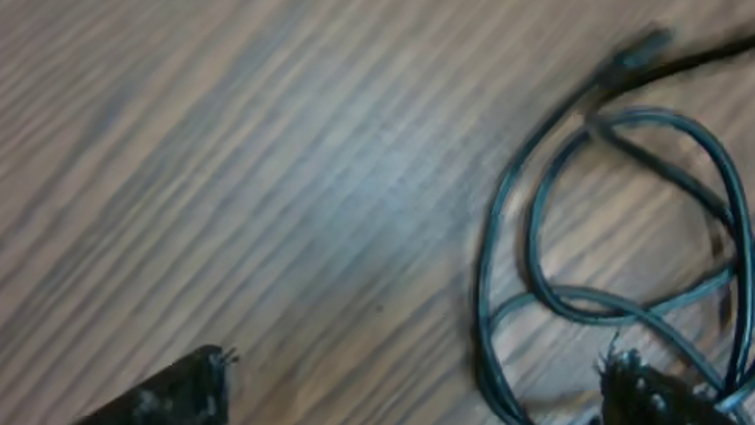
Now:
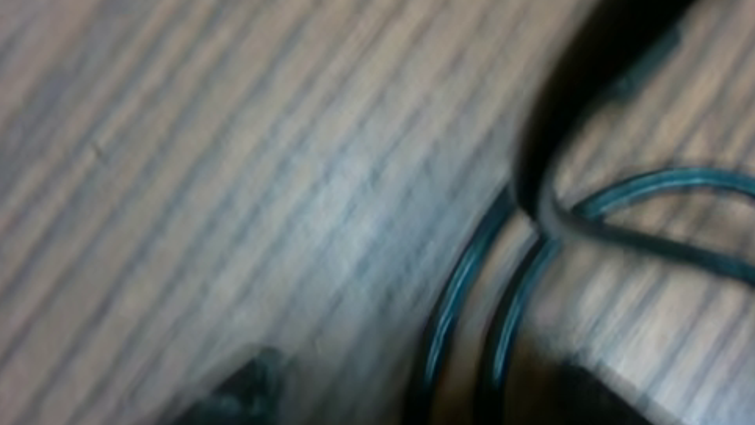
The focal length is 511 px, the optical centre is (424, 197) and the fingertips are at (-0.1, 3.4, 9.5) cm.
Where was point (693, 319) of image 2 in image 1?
[635, 205]
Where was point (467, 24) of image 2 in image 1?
[545, 10]
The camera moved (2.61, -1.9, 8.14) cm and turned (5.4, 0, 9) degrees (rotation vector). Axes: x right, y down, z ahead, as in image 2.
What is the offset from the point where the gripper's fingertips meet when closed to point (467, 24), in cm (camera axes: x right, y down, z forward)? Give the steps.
In image 1: (545, 10)
Lens distortion: small
Without the rotation = (545, 10) rotated by (-5.4, 0, -9) degrees = (515, 47)
Disparity in x = 515 - 467 = 48 px
Pixels from centre = 515 - 424 = 91 px
Depth = (focal length * move right - pixels from centre * move ahead) / disparity = (511 * 2.61 - 91 * 8.14) / 48 = (1333.71 - 740.74) / 48 = 592.97 / 48 = 12.4 cm
Right of the camera = (x - centre x) * depth / focal length = (467 - 424) * 12.4 / 511 = 1.0 cm
Down from the camera = (y - centre y) * depth / focal length = (24 - 197) * 12.4 / 511 = -4.2 cm
From the fingertips = (right, down, depth) - fingertips = (1.0, -4.2, 12.4) - (-0.1, 3.4, 9.5) = (1.1, -7.6, 2.9) cm
If I closed now, would that point be between the fingertips? no
